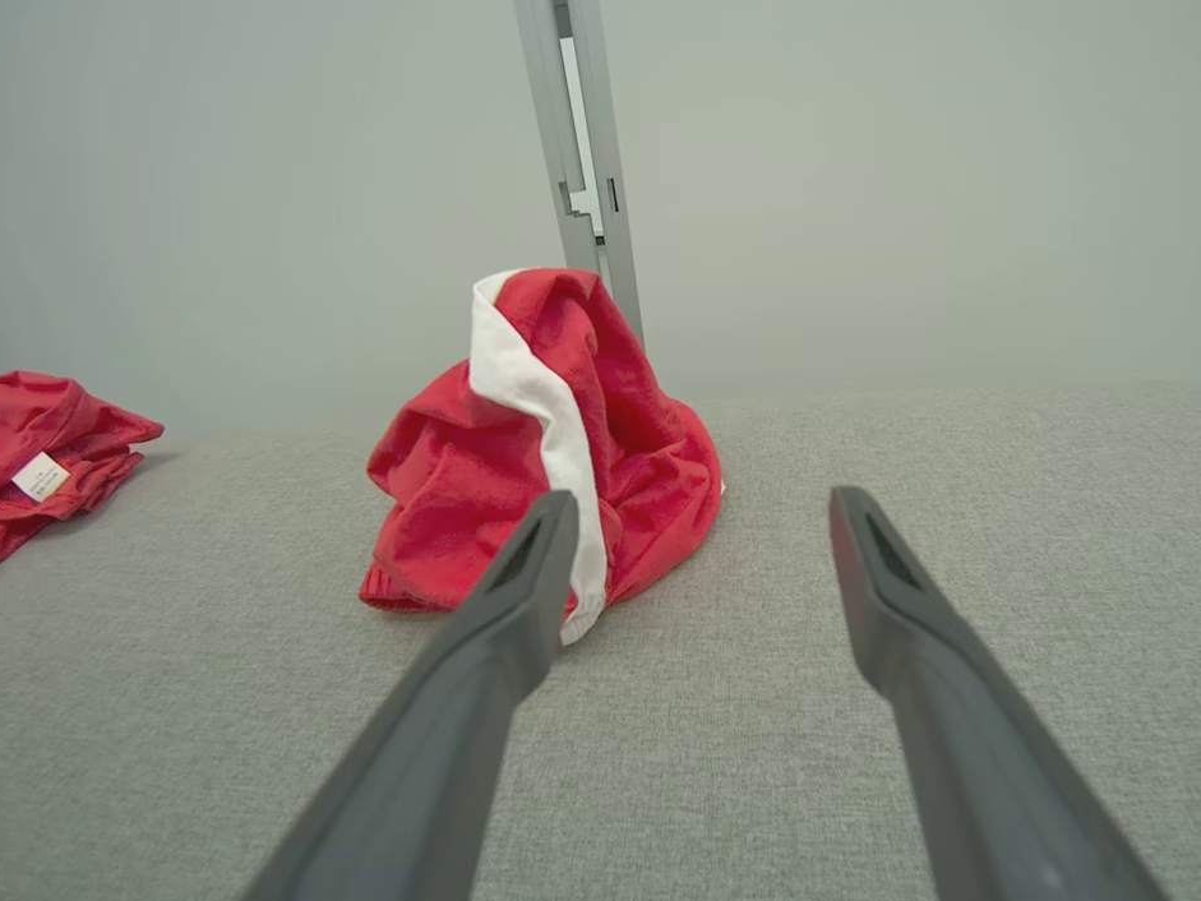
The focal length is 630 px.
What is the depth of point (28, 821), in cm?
22.9
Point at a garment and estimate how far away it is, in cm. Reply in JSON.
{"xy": [546, 416], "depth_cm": 23.7}
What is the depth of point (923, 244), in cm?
68.9
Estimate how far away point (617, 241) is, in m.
0.721
